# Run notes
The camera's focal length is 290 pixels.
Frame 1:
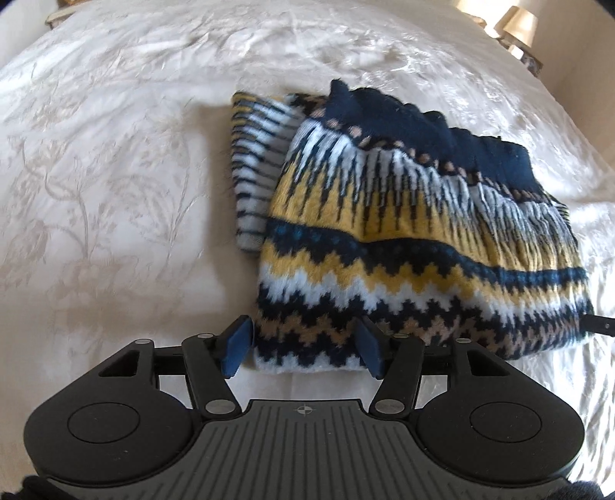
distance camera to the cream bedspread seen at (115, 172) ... 172 mm.
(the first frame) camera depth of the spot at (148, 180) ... 177 mm.
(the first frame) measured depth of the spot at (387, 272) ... 167 mm.
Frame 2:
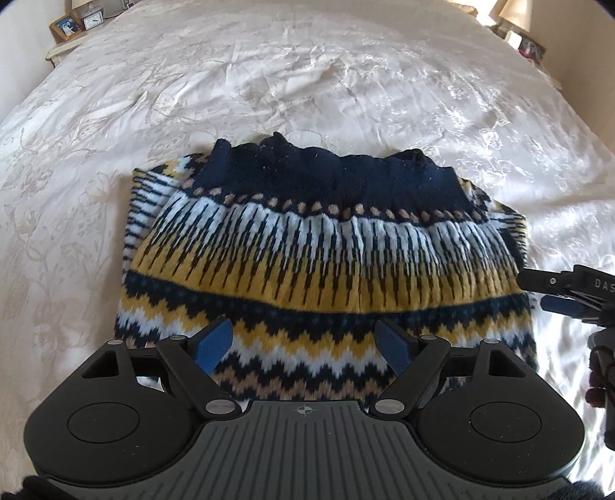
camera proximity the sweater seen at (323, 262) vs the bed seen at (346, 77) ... The sweater.
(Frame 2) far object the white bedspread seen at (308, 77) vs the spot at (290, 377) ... The white bedspread seen at (308, 77).
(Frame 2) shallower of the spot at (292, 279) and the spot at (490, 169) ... The spot at (292, 279).
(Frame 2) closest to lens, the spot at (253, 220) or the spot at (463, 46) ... The spot at (253, 220).
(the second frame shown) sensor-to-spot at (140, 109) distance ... 332 mm.
